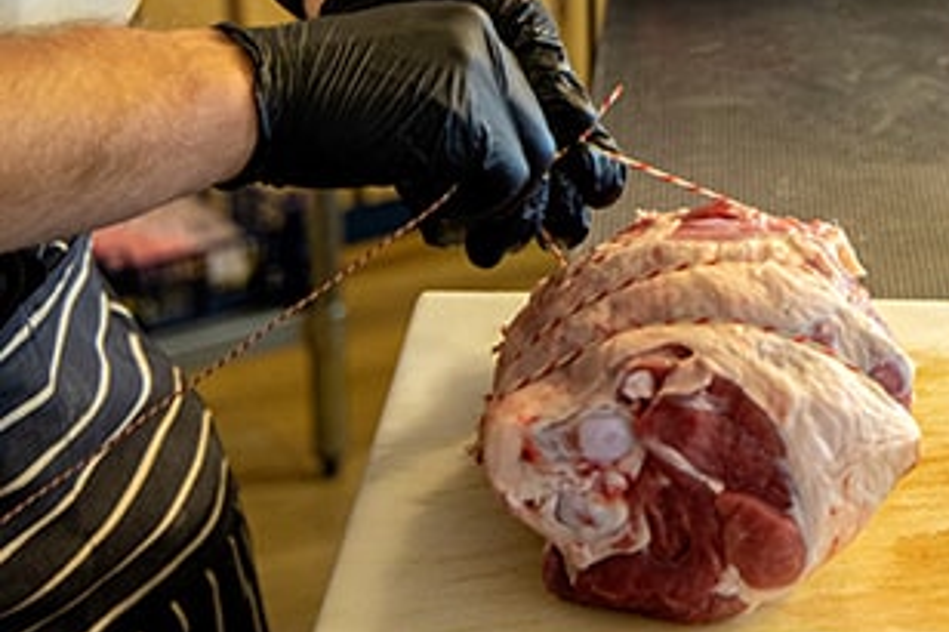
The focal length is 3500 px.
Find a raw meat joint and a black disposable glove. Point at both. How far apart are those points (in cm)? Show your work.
Raw meat joint: at (697, 411), depth: about 128.6 cm
Black disposable glove: at (405, 118), depth: about 136.7 cm
Offset in the image plane: about 15.8 cm
Depth offset = 136.7 - 128.6 = 8.1 cm
Total distance = sqrt(offset in the image plane^2 + depth offset^2) = sqrt(15.8^2 + 8.1^2) = 17.8 cm
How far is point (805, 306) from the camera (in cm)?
133.6
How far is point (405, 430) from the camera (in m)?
1.407
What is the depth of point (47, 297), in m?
1.512
